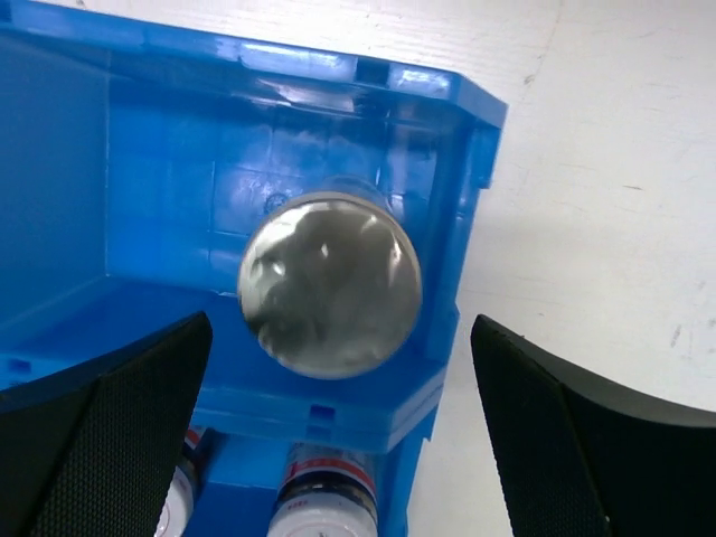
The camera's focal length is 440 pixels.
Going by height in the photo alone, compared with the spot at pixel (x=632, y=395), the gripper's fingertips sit higher.
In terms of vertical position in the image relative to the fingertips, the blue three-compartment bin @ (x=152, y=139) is further up.
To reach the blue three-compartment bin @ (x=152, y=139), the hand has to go left.
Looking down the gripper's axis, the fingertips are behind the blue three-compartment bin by 14.9 cm.
